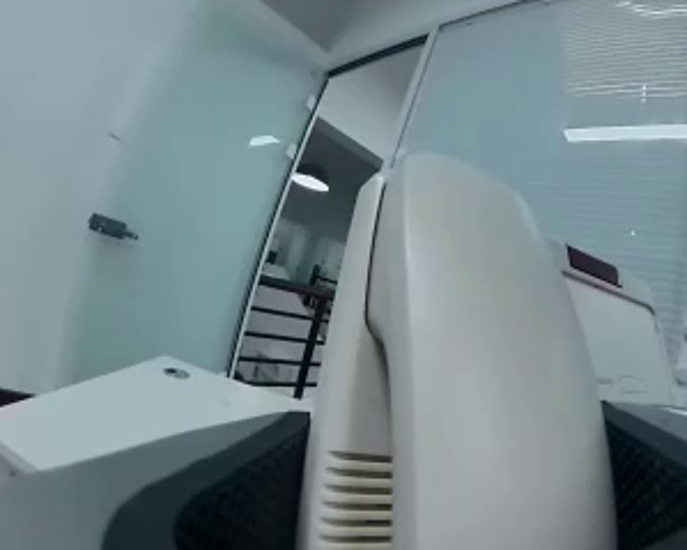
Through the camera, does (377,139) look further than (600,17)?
Yes

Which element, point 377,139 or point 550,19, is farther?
point 377,139

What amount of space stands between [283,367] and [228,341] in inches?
28.79

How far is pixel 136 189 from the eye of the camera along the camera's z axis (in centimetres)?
161.1

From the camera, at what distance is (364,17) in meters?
1.881

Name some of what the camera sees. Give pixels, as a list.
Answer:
- handset (460, 514)

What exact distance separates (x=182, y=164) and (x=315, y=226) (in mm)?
2790

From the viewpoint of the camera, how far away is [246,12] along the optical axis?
66.58 inches

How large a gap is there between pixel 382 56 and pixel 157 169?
130.6 cm

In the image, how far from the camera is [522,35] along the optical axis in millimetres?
964

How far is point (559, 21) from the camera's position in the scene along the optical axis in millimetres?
852

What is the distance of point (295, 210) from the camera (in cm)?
433.7

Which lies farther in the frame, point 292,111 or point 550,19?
point 292,111

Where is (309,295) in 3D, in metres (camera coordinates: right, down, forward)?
(-0.259, 0.156, 2.673)

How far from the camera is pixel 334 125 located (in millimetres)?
2422

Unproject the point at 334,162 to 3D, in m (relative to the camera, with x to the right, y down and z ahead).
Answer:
(-0.148, -1.367, 4.155)

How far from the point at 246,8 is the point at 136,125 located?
2.955 ft

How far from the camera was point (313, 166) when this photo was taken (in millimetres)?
4230
